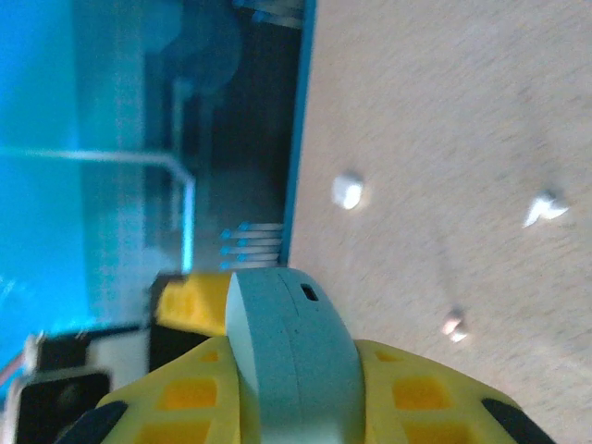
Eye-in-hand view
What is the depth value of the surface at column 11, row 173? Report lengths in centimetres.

approx. 62.8 cm

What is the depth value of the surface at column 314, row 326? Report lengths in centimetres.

approx. 8.2 cm

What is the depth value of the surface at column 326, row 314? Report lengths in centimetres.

approx. 8.7 cm

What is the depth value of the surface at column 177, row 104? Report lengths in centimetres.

approx. 69.5 cm

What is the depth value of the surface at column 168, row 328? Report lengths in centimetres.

approx. 20.1 cm

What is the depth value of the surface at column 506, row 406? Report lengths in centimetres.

approx. 6.0 cm

